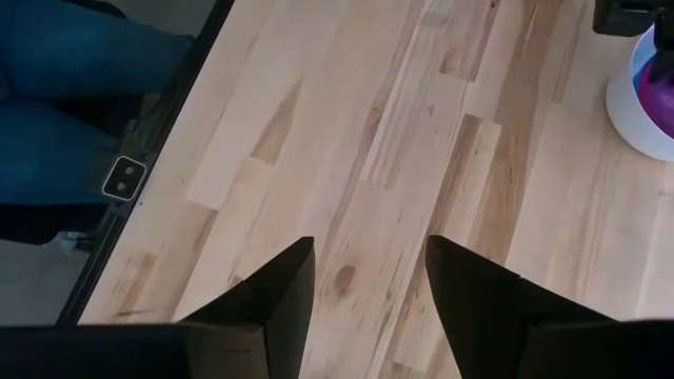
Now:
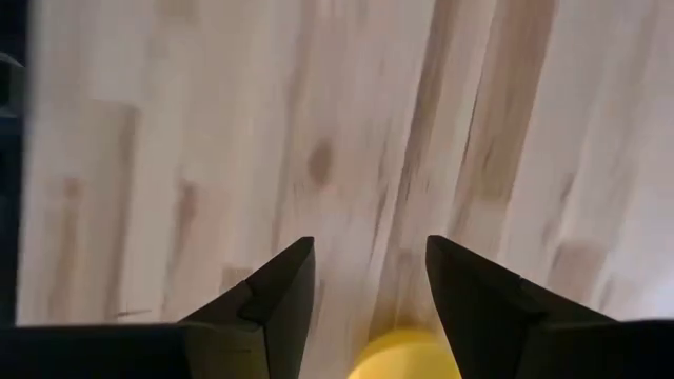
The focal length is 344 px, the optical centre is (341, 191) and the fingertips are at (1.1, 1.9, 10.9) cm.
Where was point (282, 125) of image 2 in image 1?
[322, 245]
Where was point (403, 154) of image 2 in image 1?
[407, 283]
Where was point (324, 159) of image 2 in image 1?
[349, 276]
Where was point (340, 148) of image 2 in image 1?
[361, 270]
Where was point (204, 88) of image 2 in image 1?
[270, 208]
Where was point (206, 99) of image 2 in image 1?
[270, 215]
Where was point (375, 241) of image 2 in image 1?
[377, 347]
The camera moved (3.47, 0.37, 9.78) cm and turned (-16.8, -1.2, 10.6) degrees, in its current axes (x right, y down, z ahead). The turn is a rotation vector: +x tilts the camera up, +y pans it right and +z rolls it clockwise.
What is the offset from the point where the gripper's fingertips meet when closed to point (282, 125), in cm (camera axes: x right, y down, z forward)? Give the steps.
Same point in image 1: (322, 245)
Lens distortion: small
Without the rotation = (322, 245) rotated by (16.8, 1.2, -10.6) degrees = (330, 146)
Shift in x = 330 - 282 = 48 px
Pixels from centre = 330 - 341 = -11 px
Depth = (focal length * move right - pixels from centre * move ahead) / shift = (344 * 3.47 - (-11) * 9.78) / 48 = (1193.68 - (-107.58)) / 48 = 1301.26 / 48 = 27.1 cm
Right of the camera = (x - centre x) * depth / focal length = (282 - 341) * 27.1 / 344 = -4.6 cm
Down from the camera = (y - centre y) * depth / focal length = (125 - 191) * 27.1 / 344 = -5.2 cm
Offset = (right, down, depth) - fingertips = (-4.6, -5.2, 27.1) - (1.1, 1.9, 10.9) = (-5.7, -7.1, 16.2) cm
Would the fingertips close on that exact spot? no
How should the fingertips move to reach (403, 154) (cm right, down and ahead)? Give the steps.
Same point in image 1: (407, 283)
Lens distortion: small
Without the rotation = (407, 283) rotated by (16.8, 1.2, -10.6) degrees = (419, 167)
Shift in x = 419 - 403 = 16 px
Pixels from centre = 419 - 341 = 78 px
Depth = (focal length * move right - pixels from centre * move ahead) / shift = (344 * 3.47 - 78 * 9.78) / 16 = (1193.68 - 762.84) / 16 = 430.84 / 16 = 26.9 cm
Right of the camera = (x - centre x) * depth / focal length = (403 - 341) * 26.9 / 344 = 4.8 cm
Down from the camera = (y - centre y) * depth / focal length = (154 - 191) * 26.9 / 344 = -2.9 cm
Offset = (right, down, depth) - fingertips = (4.8, -2.9, 26.9) - (1.1, 1.9, 10.9) = (3.7, -4.8, 16.0) cm
Would the fingertips close on that exact spot? no
